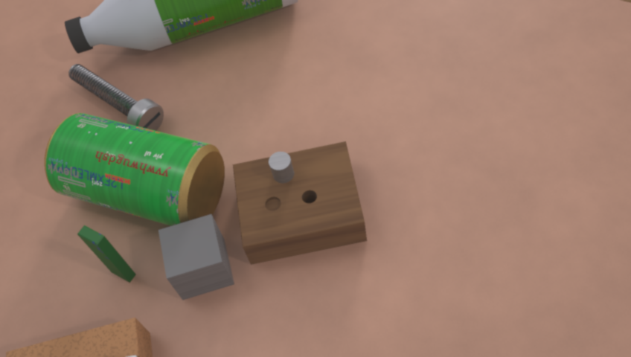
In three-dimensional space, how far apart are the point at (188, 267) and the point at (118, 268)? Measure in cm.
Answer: 6 cm
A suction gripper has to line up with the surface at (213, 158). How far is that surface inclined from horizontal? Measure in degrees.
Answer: 90 deg
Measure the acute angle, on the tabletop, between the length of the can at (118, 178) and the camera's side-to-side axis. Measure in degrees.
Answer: 20 deg
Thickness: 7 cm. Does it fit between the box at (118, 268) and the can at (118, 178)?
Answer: nope
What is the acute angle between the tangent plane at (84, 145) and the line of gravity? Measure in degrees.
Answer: 79 deg
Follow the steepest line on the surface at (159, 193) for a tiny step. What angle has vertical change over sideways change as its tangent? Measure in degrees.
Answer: 46 deg
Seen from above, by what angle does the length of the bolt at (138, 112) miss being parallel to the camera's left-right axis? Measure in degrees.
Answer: 39 deg
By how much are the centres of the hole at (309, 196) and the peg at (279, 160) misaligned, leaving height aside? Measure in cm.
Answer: 3 cm
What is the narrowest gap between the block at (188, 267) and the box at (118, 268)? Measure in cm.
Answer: 3 cm
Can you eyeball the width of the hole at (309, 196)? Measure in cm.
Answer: 1 cm
